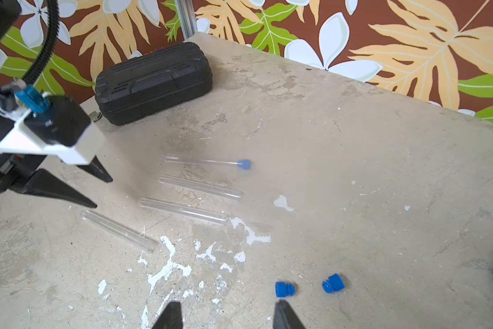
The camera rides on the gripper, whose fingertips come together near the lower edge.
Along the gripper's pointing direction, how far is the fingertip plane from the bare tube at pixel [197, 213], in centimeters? Looks like 23.8 centimeters.
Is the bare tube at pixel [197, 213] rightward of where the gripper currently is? No.
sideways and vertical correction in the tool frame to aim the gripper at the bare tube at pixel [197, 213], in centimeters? Go 4.5 centimeters left and 11.8 centimeters down.
